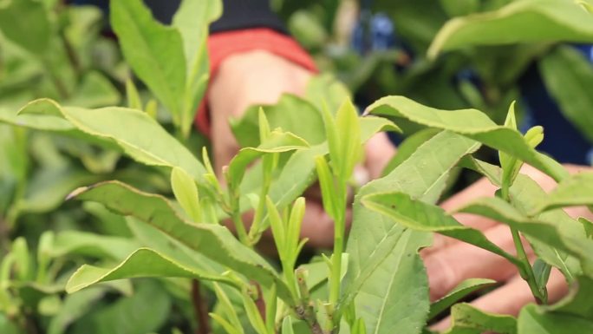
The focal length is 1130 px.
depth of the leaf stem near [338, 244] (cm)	41.0
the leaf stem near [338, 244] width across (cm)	0.3
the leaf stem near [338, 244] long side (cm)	4.5
